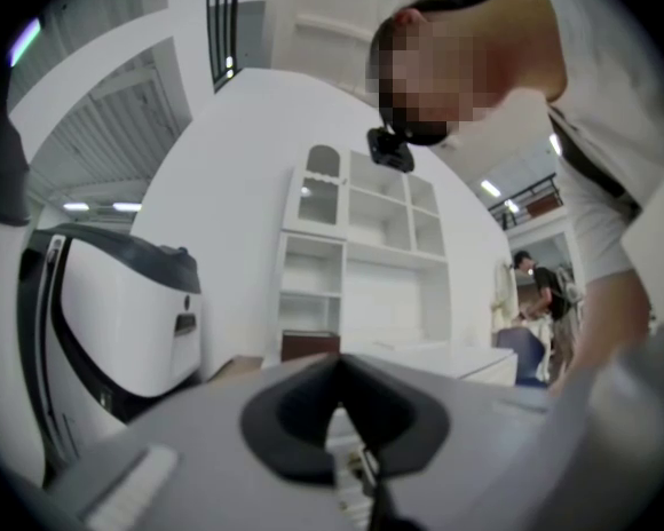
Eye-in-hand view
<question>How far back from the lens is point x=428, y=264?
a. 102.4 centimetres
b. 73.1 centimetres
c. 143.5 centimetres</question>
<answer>a</answer>
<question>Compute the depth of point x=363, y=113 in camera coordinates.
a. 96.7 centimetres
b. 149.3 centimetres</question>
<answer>b</answer>
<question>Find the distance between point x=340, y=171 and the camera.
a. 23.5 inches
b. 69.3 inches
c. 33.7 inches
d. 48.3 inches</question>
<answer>c</answer>
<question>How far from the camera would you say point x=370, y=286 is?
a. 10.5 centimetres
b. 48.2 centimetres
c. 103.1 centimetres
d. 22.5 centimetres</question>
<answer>c</answer>
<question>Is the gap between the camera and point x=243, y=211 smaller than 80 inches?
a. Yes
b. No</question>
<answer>a</answer>
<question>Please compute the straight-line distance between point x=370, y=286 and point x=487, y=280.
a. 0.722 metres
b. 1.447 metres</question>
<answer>b</answer>
